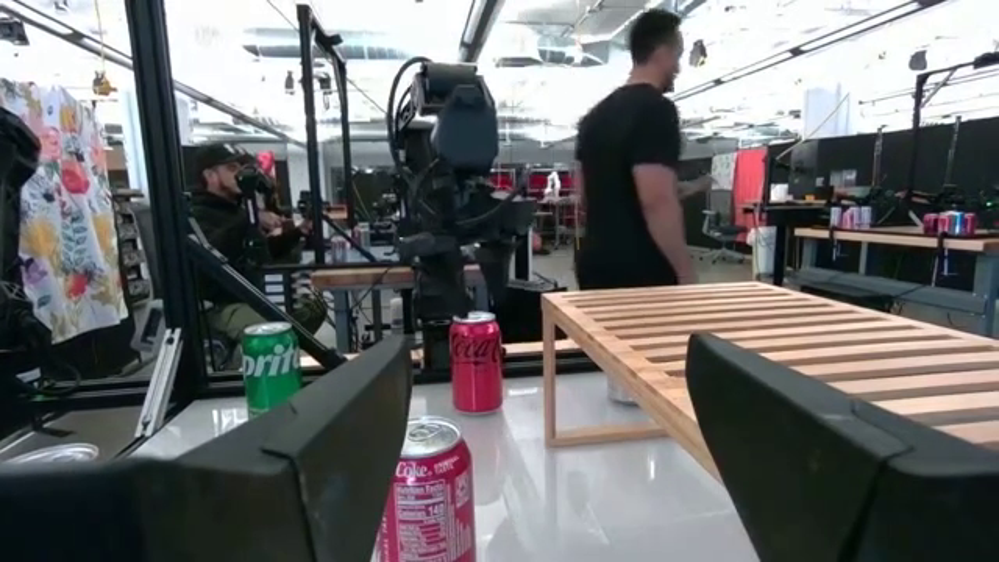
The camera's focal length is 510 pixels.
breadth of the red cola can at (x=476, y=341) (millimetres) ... 64
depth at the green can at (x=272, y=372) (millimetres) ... 616
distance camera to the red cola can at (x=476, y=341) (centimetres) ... 64
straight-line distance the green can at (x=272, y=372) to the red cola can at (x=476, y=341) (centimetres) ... 25
